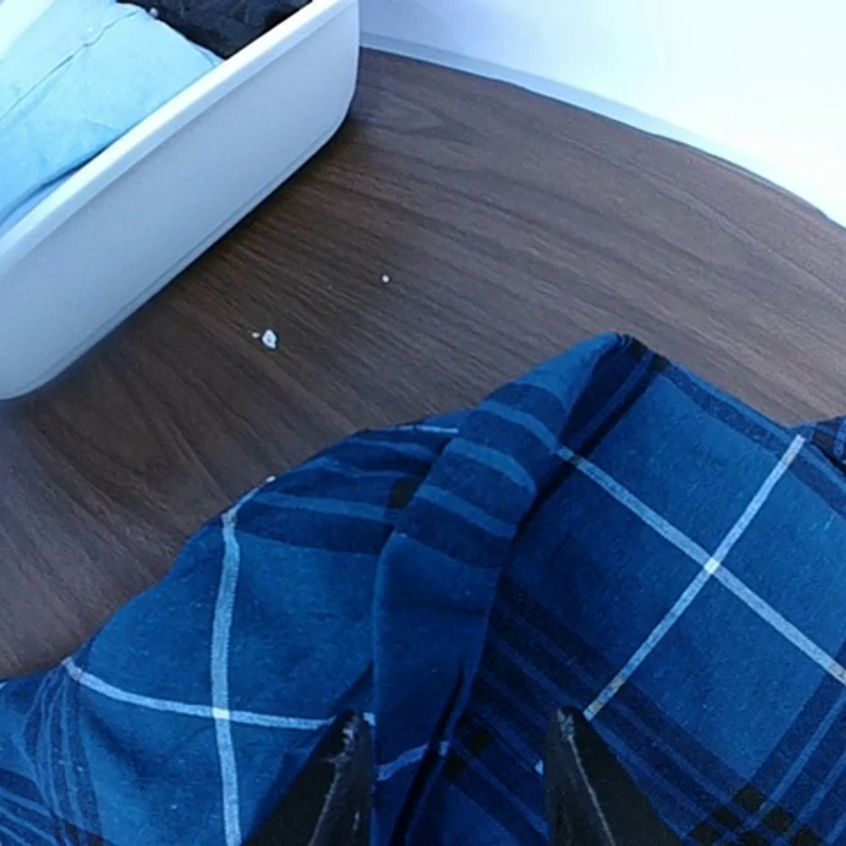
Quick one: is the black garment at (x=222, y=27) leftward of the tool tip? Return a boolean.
True

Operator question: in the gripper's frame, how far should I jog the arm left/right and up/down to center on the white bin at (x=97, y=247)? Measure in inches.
4.7 left, then 2.8 up

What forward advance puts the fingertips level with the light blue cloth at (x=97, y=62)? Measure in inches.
8.8

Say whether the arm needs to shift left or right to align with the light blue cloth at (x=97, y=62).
left

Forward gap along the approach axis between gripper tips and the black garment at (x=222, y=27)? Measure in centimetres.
20.2

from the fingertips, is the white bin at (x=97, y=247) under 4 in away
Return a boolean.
False

